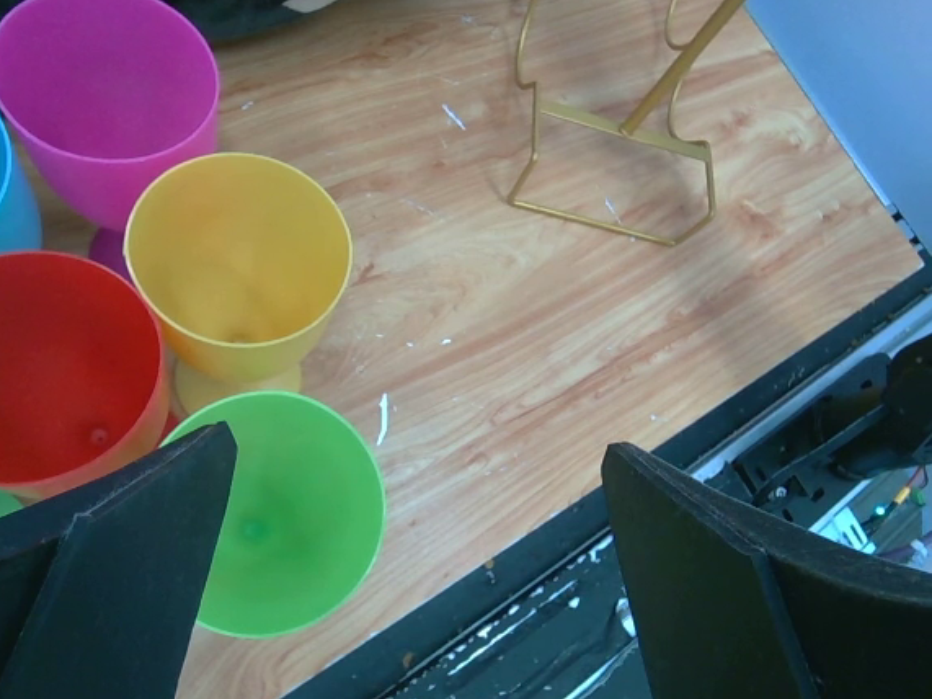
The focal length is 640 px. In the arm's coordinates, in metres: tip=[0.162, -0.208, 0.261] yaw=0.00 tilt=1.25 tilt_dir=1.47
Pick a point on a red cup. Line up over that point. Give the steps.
Red cup: pixel (26, 373)
Where the gripper would land: (337, 517)
Gap right in the picture ~ -0.131 m
Gap up in the picture ~ 0.054 m
Picture right, in the arm's axes = (cos(yaw), sin(yaw)) = (cos(0.00), sin(0.00)) = (1.000, 0.000)
Picture up, in the arm's axes = (-sin(yaw), cos(yaw)) = (0.000, 1.000)
Move = gap right * picture right + gap up * picture up = -0.131 * (1.000, 0.000) + 0.054 * (0.000, 1.000) = (-0.131, 0.054) m
Goal = tip + move = (0.162, -0.208) + (-0.131, 0.054) = (0.031, -0.154) m
Distance to move = sqrt((-0.131)**2 + 0.054**2) = 0.142 m
Lined up before the move (within 0.02 m)? 0.142 >= 0.02, so no
